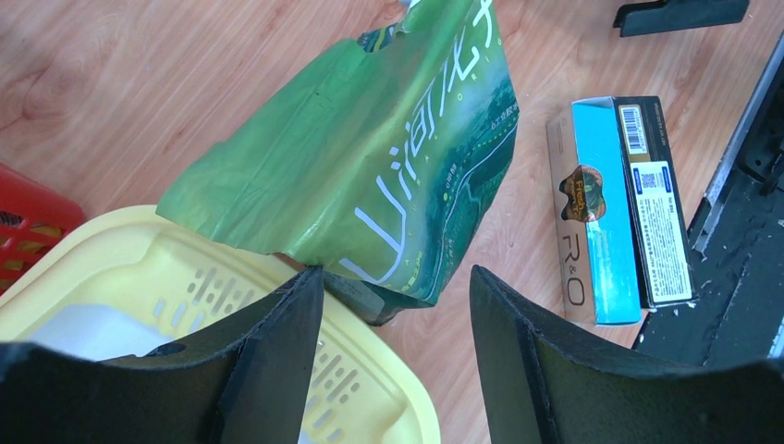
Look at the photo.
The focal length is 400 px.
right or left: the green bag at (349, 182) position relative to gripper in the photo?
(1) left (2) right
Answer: 1
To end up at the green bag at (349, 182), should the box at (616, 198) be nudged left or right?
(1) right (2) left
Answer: 2
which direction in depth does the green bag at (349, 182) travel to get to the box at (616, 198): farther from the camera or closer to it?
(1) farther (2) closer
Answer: 1
